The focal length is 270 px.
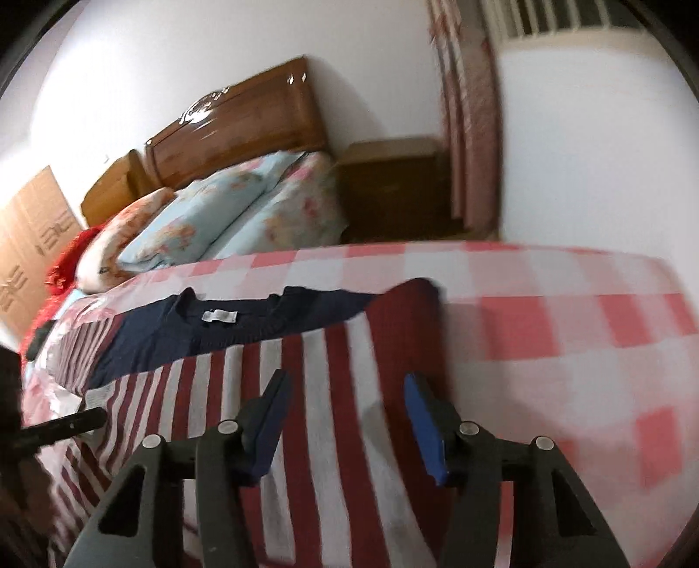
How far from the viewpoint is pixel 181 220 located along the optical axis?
0.824m

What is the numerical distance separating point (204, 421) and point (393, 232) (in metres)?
1.384

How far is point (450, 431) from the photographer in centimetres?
7.2

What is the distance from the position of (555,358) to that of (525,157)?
0.767m

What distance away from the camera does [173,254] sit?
2.407 feet

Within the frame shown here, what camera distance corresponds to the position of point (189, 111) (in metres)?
1.270

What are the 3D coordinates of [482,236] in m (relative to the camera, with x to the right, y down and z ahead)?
(0.659, -0.317, 1.152)

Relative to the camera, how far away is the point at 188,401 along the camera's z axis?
196mm

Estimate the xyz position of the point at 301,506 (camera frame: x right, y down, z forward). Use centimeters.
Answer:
(-2.7, 12.3, 12.5)

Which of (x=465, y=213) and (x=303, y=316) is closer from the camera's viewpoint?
(x=303, y=316)

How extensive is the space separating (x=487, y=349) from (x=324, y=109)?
158.4 centimetres

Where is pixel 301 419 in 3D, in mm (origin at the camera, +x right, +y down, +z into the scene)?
(-30, 79, 167)

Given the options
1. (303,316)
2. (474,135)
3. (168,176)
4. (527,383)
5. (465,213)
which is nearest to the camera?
(527,383)

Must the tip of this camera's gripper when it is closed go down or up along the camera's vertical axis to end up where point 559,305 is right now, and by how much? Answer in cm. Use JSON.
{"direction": "up", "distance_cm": 3.3}

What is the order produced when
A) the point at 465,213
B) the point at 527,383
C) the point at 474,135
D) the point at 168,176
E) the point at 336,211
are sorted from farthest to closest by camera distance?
the point at 168,176 > the point at 336,211 > the point at 465,213 > the point at 474,135 > the point at 527,383

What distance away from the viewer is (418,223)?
135.1cm

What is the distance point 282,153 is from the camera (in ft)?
4.238

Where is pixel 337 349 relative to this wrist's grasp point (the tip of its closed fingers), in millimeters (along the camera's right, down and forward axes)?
(-7, 0, 71)

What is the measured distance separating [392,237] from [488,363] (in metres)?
1.339

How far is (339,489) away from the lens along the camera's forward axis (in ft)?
0.424

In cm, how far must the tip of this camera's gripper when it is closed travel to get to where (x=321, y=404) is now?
5.7

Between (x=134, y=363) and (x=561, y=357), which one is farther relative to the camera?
(x=134, y=363)

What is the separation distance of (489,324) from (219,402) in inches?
9.02

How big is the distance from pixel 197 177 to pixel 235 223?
111.5 centimetres

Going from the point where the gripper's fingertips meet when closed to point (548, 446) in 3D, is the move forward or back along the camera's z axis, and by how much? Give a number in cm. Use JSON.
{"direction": "back", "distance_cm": 7.2}

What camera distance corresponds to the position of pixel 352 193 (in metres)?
1.314
